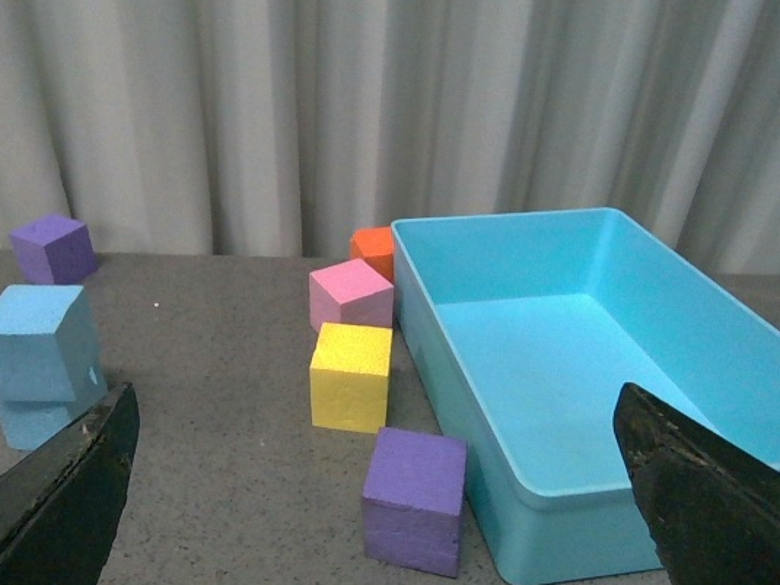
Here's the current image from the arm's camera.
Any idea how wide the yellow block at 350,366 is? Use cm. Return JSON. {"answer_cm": 5.7}
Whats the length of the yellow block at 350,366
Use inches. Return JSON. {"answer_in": 3.2}
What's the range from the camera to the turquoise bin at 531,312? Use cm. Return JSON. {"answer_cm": 60.6}
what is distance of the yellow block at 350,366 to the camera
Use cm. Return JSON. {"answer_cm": 42.9}
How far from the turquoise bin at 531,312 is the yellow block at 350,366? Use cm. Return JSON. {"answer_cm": 26.8}
